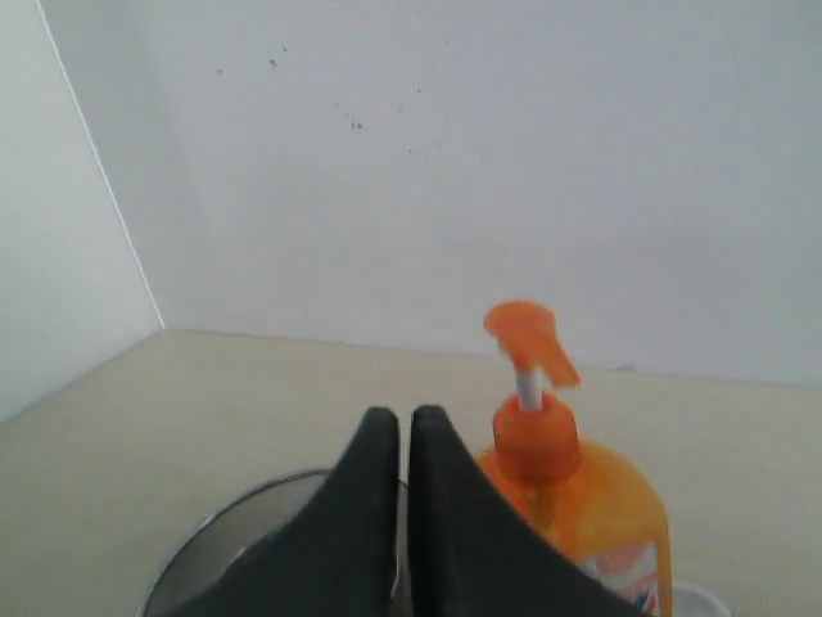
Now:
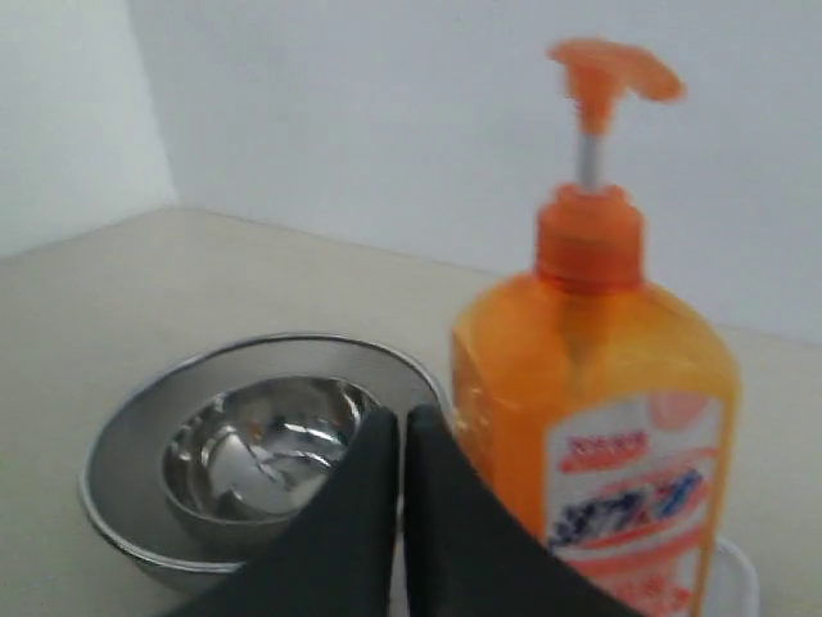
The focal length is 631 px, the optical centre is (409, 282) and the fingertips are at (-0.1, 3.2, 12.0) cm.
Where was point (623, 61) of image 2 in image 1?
[534, 345]
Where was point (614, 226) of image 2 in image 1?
[554, 433]
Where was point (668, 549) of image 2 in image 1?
out of view
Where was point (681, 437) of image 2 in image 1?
[628, 575]
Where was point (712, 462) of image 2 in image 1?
[657, 582]
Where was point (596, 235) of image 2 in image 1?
[541, 443]
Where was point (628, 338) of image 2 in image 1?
[577, 514]
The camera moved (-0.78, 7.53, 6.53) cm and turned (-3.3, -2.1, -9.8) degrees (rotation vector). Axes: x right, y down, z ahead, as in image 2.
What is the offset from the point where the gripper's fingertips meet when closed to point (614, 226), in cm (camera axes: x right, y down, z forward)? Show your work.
Same point in image 1: (554, 433)
Lens distortion: small
Without the rotation = (554, 433) rotated by (3.3, 2.1, 9.8) degrees = (552, 421)
Shift in y = 421 - 226 = 195 px
Pixels from centre = 421 - 282 = 139 px
Depth = (focal length * move down - pixels from centre * move ahead) / shift = (631 * 7.53 - 139 * 6.53) / 195 = (4751.43 - 907.67) / 195 = 3843.76 / 195 = 19.7 cm
Right of the camera = (x - centre x) * depth / focal length = (614 - 409) * 19.7 / 631 = 6.4 cm
Down from the camera = (y - centre y) * depth / focal length = (226 - 282) * 19.7 / 631 = -1.7 cm
From the fingertips = (right, down, depth) - fingertips = (6.4, -1.7, 19.7) - (-0.1, 3.2, 12.0) = (6.5, -4.9, 7.7) cm
Is that point where the fingertips would close? no
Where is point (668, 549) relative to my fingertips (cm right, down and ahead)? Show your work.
Same point in image 1: out of view, so can't triangulate
Estimated depth ≈ 23.6 cm
Right of the camera = (x - centre x) * depth / focal length = (668 - 409) * 23.6 / 631 = 9.7 cm
Down from the camera = (y - centre y) * depth / focal length = (549 - 282) * 23.6 / 631 = 10.0 cm
From the fingertips = (right, down, depth) - fingertips = (9.7, 10.0, 23.6) - (-0.1, 3.2, 12.0) = (9.8, 6.8, 11.6) cm
Is that point where the fingertips would close? no
